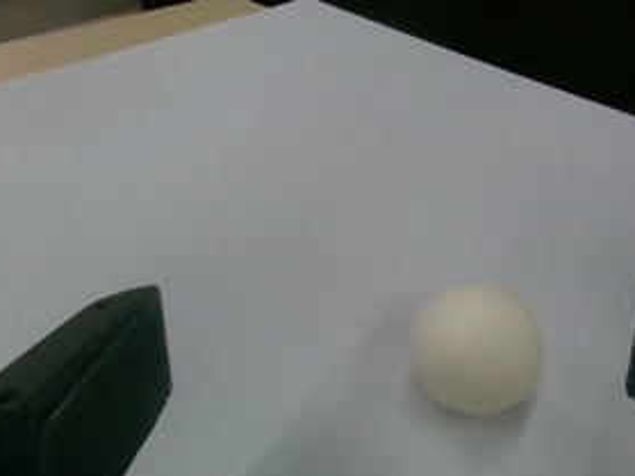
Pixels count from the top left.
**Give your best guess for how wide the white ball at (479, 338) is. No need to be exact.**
4 cm

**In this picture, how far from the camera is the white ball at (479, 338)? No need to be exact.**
14 cm

